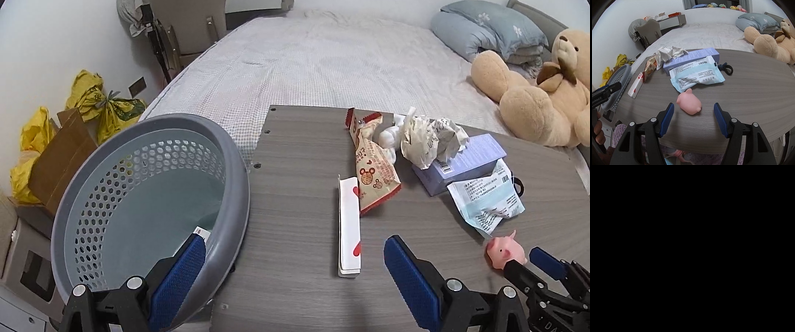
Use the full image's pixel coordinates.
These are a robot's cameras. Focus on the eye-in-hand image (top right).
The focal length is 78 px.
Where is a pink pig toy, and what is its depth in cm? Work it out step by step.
Pixel: (690, 103)
Edge pixels: (681, 92), (696, 113)
Apparent size = √((696 - 681)² + (113 - 92)²) = 26 px
Physical size ≈ 4.2 cm
Depth = focal length · physical size / apparent size = 78 · 4.2 / 26 = 12.6 cm
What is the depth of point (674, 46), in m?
0.19
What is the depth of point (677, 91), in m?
0.17
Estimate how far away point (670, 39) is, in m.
0.72
